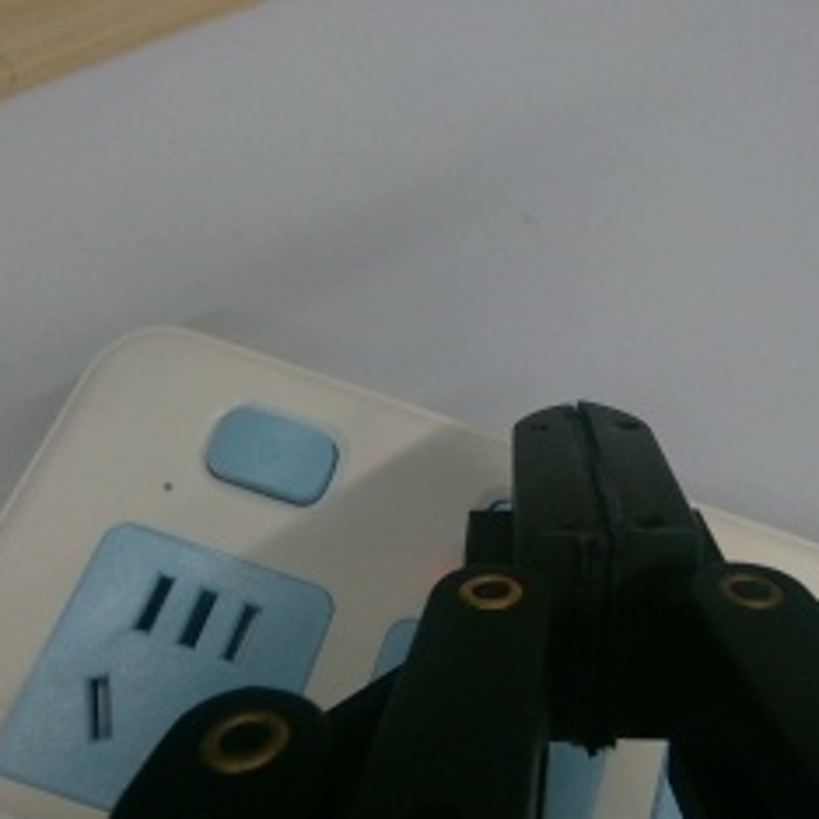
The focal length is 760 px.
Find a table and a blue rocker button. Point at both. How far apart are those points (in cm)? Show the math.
Table: pixel (817, 211), depth ≈ 18.5 cm
Blue rocker button: pixel (271, 460), depth ≈ 11.3 cm
Gap in the image plane ≈ 12.5 cm
Depth gap = 18.5 − 11.3 = 7.2 cm
Total distance = √(gap in the image plane² + depth gap²) = √(12.5² + 7.2²) = 14.4 cm
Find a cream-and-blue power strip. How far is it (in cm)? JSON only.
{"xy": [117, 526], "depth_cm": 10.7}
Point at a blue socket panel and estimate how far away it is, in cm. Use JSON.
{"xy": [159, 677], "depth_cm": 10.1}
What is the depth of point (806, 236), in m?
0.182
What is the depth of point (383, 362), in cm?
15.5
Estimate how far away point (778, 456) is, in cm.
16.0
